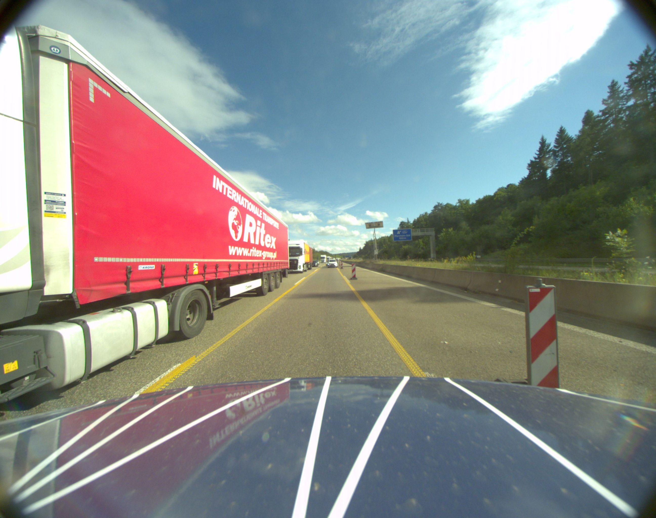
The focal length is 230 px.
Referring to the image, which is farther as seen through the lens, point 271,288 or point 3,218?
point 271,288

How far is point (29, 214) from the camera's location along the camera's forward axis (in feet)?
7.23

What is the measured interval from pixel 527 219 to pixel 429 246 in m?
27.1

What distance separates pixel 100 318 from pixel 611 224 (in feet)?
117

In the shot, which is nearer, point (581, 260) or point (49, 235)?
point (49, 235)

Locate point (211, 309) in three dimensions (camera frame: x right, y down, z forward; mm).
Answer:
(-3154, 1280, 6186)

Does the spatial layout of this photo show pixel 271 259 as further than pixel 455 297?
Yes

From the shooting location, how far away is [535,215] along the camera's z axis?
4160 centimetres

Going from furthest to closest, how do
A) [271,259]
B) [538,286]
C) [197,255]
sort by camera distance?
1. [271,259]
2. [538,286]
3. [197,255]

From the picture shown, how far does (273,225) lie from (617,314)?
1163 centimetres

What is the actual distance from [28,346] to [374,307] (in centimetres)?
703

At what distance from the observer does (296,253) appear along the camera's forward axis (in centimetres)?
2855

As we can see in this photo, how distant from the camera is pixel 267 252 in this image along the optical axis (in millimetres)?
10395

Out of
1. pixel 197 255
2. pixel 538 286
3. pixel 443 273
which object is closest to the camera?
pixel 197 255

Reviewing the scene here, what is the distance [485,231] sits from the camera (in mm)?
43926

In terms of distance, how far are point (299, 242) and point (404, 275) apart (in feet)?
45.2

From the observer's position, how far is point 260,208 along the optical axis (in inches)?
374

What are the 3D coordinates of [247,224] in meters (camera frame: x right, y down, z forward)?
(-2.83, -1.29, 7.96)

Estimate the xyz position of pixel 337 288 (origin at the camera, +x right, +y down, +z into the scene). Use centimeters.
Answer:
(49, 148, 1275)

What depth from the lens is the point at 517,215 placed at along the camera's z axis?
147ft

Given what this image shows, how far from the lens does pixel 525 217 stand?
1752 inches

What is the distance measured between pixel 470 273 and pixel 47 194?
12.2 meters

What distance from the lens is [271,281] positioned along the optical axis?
11290 mm
